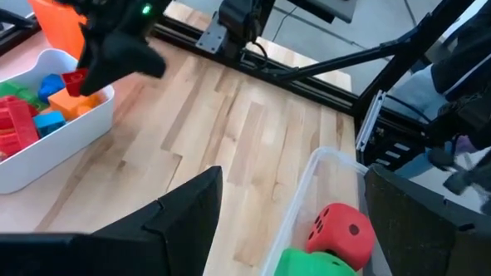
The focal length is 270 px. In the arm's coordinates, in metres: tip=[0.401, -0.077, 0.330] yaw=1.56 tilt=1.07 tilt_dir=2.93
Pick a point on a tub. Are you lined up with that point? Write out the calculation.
Tub: at (57, 135)
Going straight down, the gripper lands: below the picture
Error right in the picture ≈ -0.211 m
Error up in the picture ≈ 0.163 m
Picture right, in the arm's axes = (cos(yaw), sin(yaw)) = (cos(1.56), sin(1.56)) = (0.011, 1.000)
Picture up, in the arm's axes = (-sin(yaw), cos(yaw)) = (-1.000, 0.011)
Move = error right × picture right + error up × picture up = -0.211 × (0.011, 1.000) + 0.163 × (-1.000, 0.011) = (-0.165, -0.209) m
Target = tip + move = (0.401, -0.077) + (-0.165, -0.209) = (0.236, -0.286) m
Length of the move = √((-0.165)² + (-0.209)²) = 0.266 m
Lined up (within 0.02 m)? 0.266 ≥ 0.02, so no
